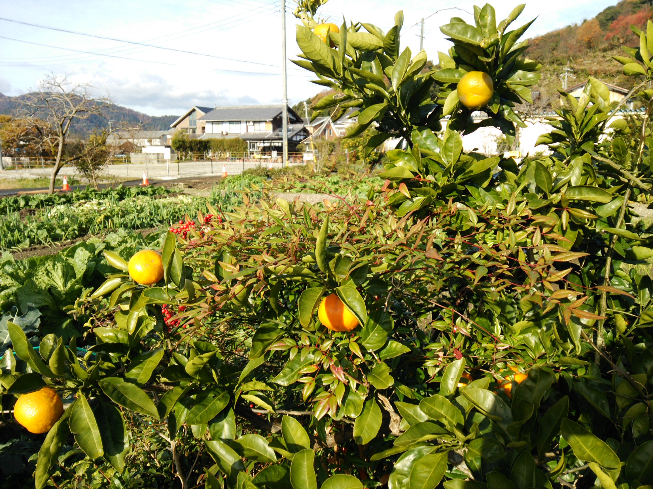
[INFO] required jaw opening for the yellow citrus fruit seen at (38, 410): 2.6 in
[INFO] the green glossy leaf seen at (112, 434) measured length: 3.9 in
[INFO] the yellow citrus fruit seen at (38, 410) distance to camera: 28.5 in
